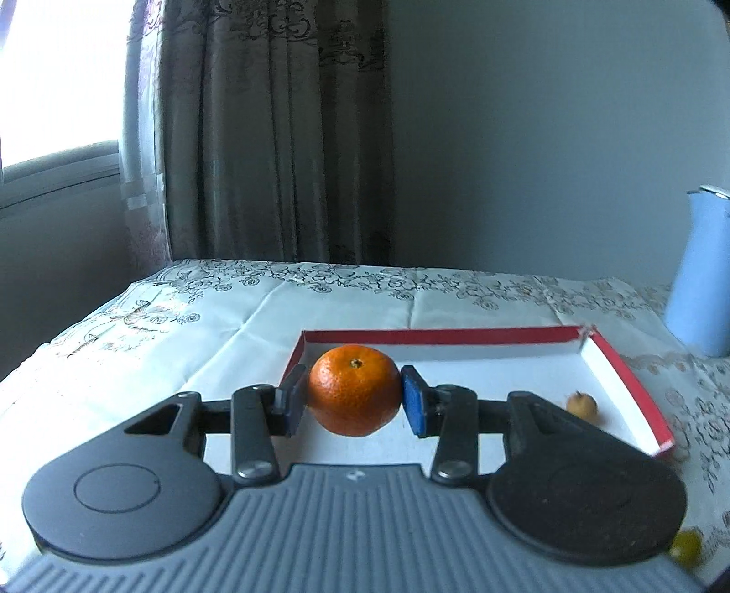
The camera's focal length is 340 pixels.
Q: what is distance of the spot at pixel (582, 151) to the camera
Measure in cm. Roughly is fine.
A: 79 cm
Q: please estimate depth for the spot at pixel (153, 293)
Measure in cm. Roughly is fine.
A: 49 cm
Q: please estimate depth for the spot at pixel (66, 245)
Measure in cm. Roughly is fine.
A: 57 cm
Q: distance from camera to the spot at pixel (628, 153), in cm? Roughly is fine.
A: 70 cm
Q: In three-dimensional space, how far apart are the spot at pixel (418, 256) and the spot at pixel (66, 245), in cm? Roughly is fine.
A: 115 cm
